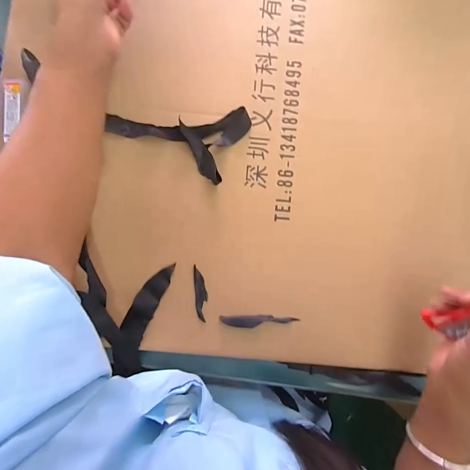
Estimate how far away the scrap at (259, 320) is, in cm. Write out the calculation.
Endpoints: (221, 322), (300, 320)
True size ≈ 9.7 cm
Size in pixels = √((300 − 221)² + (322 − 320)²) = 79 px
Focal length ≈ 290 px
Depth = focal length × true size / size in pixels = 290 × 9.7 / 79 = 35.6 cm
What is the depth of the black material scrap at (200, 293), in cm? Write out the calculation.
Endpoints: (198, 269), (202, 321)
True size ≈ 6.4 cm
Size in pixels = √((202 − 198)² + (321 − 269)²) = 52 px
Depth = focal length × true size / size in pixels = 290 × 6.4 / 52 = 35.7 cm
